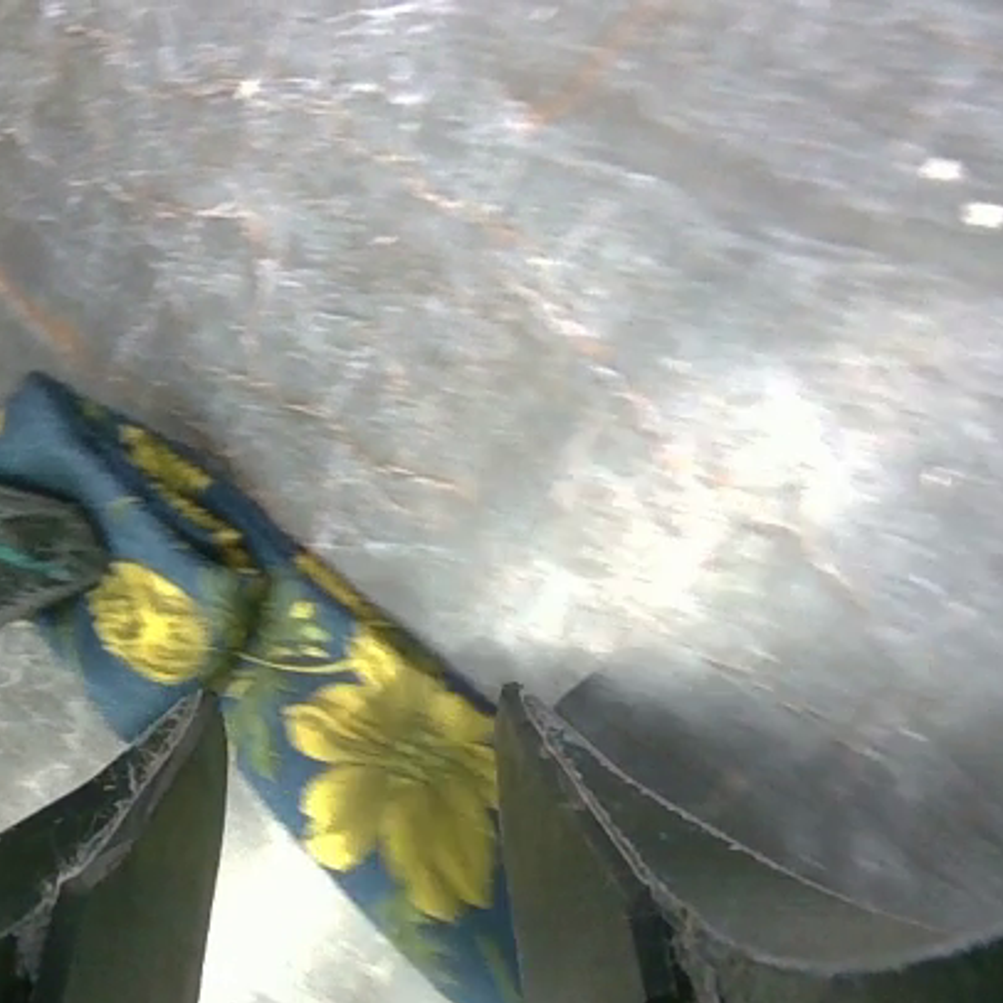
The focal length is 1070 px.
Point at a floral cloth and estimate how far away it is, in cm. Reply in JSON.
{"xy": [218, 611], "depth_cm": 17.5}
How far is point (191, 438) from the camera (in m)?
0.200
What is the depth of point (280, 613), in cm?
17.9
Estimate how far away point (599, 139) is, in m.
0.148
